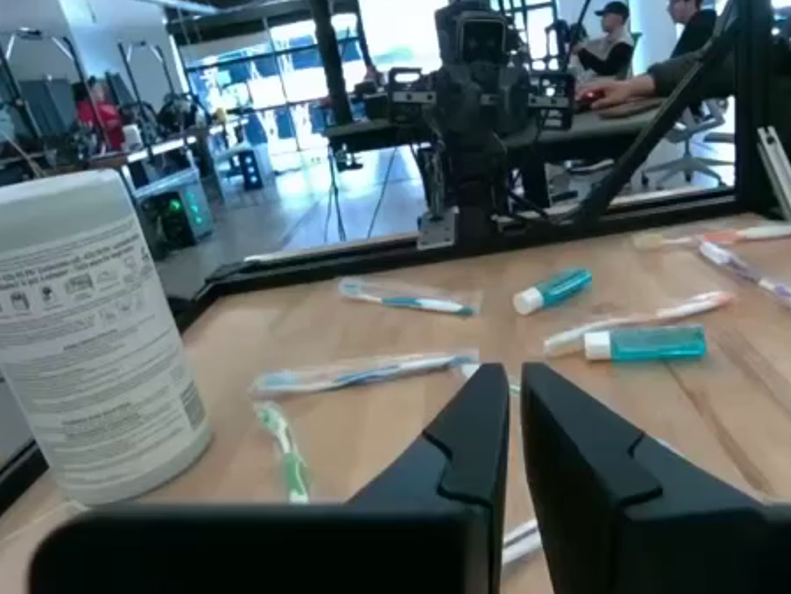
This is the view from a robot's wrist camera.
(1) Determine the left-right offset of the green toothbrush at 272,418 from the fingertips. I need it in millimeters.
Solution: 152 left
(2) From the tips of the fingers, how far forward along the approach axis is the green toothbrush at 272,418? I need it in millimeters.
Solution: 277
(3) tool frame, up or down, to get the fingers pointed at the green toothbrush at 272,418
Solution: down
